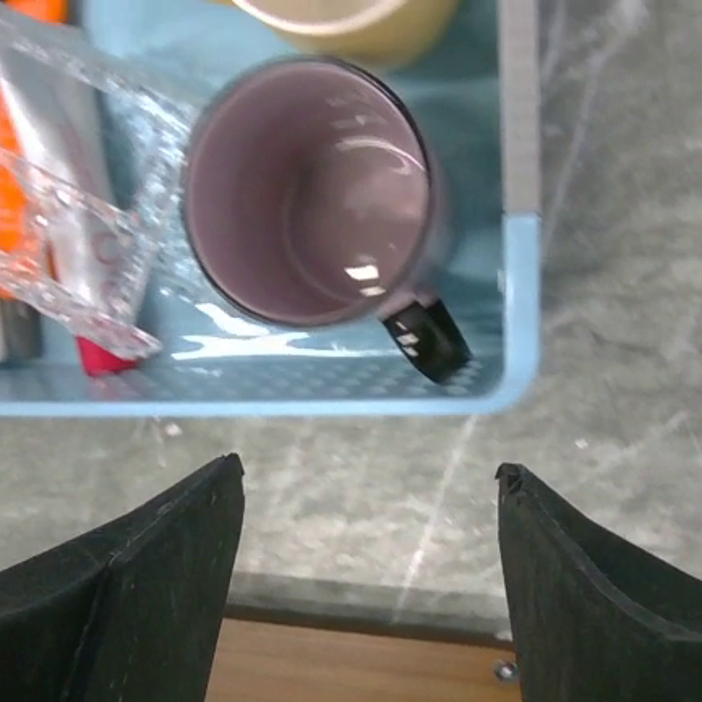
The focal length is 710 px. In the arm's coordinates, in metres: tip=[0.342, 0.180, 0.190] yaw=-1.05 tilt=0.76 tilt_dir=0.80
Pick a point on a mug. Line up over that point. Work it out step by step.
Mug: at (315, 182)
Spot straight below the gripper: (449, 400)
Offset right in the image ≈ -0.074 m
Offset up in the image ≈ 0.084 m
Image right, in the arm's axes = (cos(yaw), sin(yaw)) = (cos(-1.05), sin(-1.05)) = (0.498, -0.867)
Image up, in the arm's axes = (-sin(yaw), cos(yaw)) = (0.867, 0.498)
Move = offset right × image right + offset up × image up = -0.074 × (0.498, -0.867) + 0.084 × (0.867, 0.498) = (0.036, 0.106) m
Target = tip + move = (0.342, 0.180) + (0.036, 0.106) = (0.378, 0.286) m
Length of the move = √(0.036² + 0.106²) = 0.112 m
Already lined up (within 0.02 m)? 0.112 ≥ 0.02, so no
